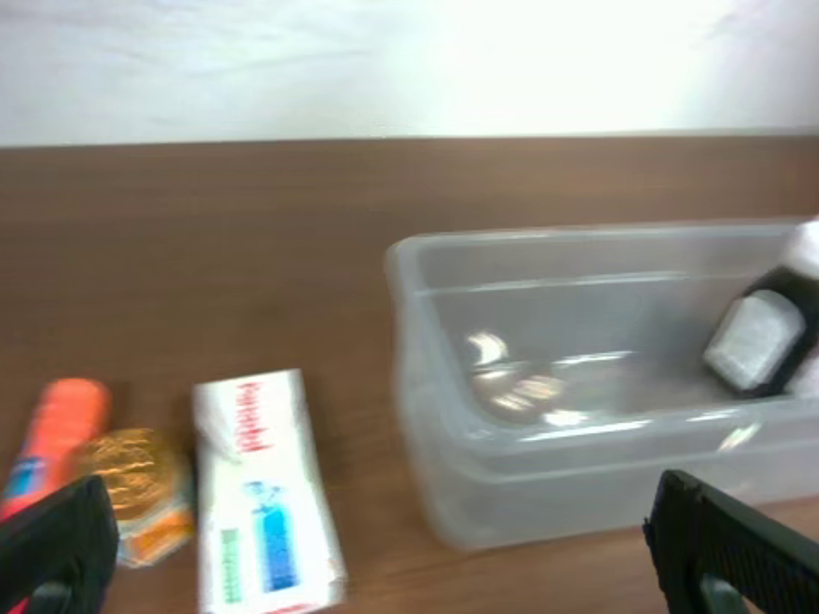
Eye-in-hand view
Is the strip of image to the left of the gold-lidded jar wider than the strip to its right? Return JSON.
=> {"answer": "no"}
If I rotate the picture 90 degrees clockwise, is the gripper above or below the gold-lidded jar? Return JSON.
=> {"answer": "below"}
